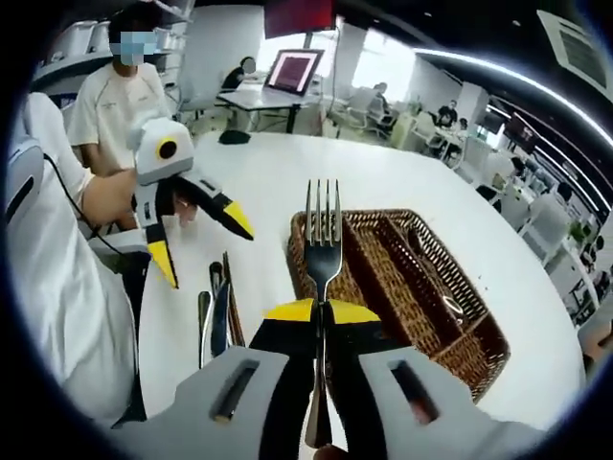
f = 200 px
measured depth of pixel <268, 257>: 1 ft.
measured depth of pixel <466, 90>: 11 ft.
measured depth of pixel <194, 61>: 7 ft.
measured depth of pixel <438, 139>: 10 ft.
